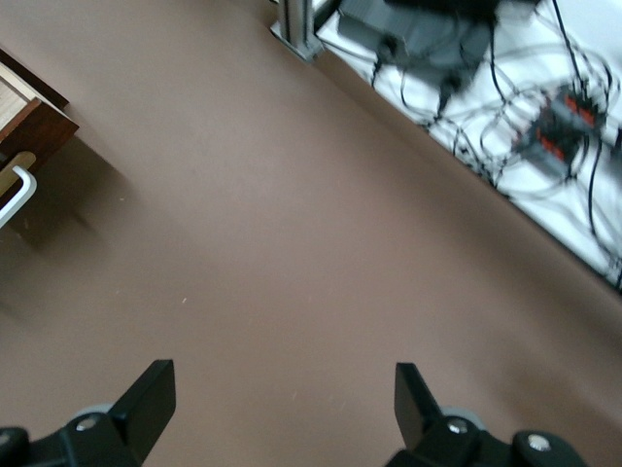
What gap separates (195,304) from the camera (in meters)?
0.574

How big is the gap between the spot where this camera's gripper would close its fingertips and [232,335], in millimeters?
431

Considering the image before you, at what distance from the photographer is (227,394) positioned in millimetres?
559

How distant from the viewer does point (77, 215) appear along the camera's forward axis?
58.5 centimetres

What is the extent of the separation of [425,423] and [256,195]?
51.7 cm

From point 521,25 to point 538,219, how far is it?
314 millimetres

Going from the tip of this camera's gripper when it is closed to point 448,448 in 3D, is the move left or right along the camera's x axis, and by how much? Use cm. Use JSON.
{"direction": "right", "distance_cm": 4.6}

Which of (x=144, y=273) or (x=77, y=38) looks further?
(x=77, y=38)

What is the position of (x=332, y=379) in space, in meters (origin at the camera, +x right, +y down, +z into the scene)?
(0.029, 0.219, 0.567)

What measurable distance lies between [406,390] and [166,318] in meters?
0.516

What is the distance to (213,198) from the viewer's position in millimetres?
596

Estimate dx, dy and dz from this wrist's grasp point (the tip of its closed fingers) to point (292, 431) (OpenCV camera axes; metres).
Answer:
(-0.021, 0.232, 0.391)

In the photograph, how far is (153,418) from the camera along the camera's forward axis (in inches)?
5.10

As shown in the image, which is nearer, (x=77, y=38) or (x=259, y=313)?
(x=259, y=313)

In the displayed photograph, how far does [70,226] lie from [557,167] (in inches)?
30.40

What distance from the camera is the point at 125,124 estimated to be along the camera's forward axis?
0.606 meters

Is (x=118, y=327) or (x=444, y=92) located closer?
(x=118, y=327)

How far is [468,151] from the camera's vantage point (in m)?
0.611

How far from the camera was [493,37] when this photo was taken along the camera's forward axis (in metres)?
0.590

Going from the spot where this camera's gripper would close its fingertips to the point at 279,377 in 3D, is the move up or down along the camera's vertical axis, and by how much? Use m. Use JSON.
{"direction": "down", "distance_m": 0.155}

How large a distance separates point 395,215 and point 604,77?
15.52 inches

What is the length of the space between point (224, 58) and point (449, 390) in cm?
64.4

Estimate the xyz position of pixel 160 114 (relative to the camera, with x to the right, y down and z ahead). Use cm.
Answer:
(-24.9, -19.7, 61.1)

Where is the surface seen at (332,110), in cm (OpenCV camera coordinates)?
(3.2, -20.7, 62.3)

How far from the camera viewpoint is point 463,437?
0.100 meters
